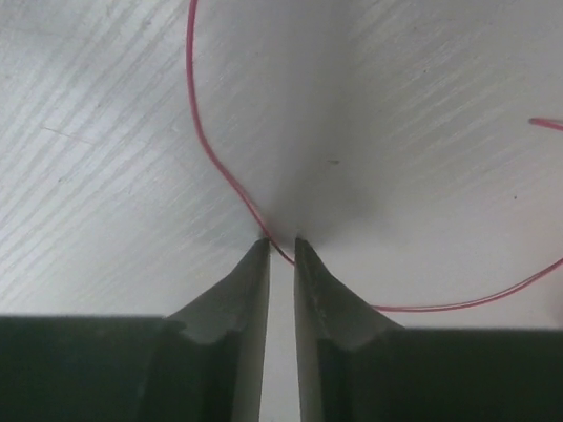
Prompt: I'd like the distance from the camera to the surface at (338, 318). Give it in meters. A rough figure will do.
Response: 0.08 meters

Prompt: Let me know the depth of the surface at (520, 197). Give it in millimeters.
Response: 135 millimeters

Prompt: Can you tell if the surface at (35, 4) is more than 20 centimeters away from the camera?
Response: no

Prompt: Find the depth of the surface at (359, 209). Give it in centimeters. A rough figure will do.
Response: 14 centimeters

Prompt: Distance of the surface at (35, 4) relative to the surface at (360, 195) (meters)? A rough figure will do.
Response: 0.10 meters

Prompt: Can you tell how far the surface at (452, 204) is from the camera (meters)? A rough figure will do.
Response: 0.14 meters

